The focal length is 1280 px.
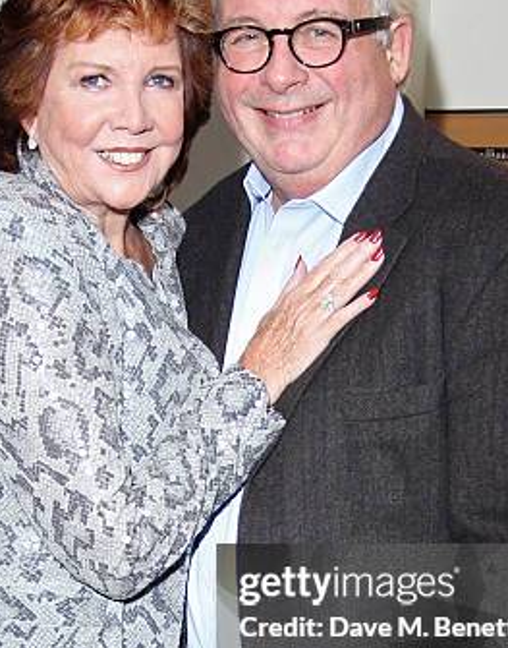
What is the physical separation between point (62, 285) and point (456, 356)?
36 centimetres

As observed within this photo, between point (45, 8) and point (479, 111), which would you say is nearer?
point (45, 8)

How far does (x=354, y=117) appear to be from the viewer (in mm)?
1326

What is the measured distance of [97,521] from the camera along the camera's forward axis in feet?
3.61

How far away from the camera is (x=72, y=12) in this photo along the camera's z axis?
122cm

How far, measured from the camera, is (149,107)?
1.27 m

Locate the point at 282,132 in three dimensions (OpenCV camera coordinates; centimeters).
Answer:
(3, -20, 133)

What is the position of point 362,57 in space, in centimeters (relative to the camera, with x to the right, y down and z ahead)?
(11, -27, 131)

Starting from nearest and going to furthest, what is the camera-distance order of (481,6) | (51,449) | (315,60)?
(51,449), (315,60), (481,6)

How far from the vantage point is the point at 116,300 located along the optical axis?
1.22 metres

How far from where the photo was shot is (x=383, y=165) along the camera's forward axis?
51.1 inches

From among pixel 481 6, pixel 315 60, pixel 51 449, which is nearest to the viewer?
pixel 51 449

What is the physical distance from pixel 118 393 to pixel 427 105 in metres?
1.95

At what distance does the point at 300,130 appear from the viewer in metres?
1.32

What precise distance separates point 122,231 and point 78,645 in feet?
1.45

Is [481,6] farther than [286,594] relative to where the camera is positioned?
Yes

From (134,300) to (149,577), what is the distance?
267 mm

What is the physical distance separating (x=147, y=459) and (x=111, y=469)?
7 cm

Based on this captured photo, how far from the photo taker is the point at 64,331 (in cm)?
111

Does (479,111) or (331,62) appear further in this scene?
(479,111)

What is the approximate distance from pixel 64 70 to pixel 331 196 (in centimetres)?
30

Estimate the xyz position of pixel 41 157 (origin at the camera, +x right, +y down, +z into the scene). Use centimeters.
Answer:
(-21, -17, 129)

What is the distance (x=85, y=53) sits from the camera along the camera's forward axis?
124 centimetres
